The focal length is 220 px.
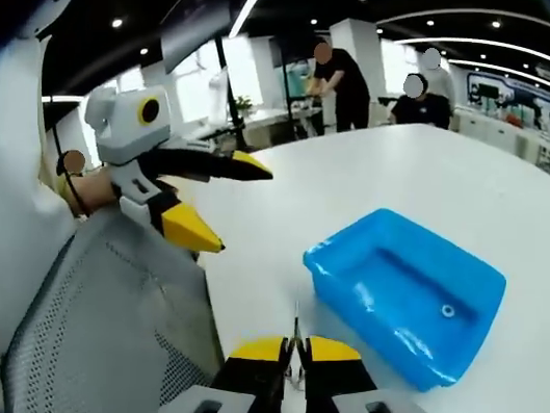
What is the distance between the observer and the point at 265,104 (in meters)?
4.004

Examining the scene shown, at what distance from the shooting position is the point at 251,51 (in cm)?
347.6

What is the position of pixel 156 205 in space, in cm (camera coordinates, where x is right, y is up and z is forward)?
(-8.4, 0.3, 14.1)

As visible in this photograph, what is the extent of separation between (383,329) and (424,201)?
0.977 ft

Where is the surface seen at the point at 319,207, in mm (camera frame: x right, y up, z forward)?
(76, -1, 373)

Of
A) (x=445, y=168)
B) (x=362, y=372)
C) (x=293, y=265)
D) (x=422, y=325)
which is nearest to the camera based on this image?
(x=362, y=372)

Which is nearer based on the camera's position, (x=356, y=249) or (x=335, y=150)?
(x=356, y=249)

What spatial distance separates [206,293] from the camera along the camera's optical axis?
261 mm

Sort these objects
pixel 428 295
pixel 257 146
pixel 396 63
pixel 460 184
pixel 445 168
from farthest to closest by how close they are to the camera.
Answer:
1. pixel 396 63
2. pixel 257 146
3. pixel 445 168
4. pixel 460 184
5. pixel 428 295

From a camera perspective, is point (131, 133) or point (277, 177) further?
point (277, 177)

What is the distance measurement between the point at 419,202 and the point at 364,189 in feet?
0.361

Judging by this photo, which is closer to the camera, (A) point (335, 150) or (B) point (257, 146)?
(A) point (335, 150)

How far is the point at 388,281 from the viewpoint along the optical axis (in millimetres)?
205

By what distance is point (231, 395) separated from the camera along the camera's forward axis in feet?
0.154

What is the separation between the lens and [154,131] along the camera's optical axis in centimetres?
17.8

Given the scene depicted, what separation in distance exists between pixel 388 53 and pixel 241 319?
531.8 centimetres

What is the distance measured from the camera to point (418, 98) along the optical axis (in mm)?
1513

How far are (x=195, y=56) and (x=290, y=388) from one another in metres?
4.528

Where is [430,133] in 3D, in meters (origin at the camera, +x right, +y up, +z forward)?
(0.678, 0.348, 0.763)

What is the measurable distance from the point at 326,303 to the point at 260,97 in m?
4.355

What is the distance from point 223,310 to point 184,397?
0.192m

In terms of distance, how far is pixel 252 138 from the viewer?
3050 mm

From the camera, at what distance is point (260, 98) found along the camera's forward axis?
3.933 metres
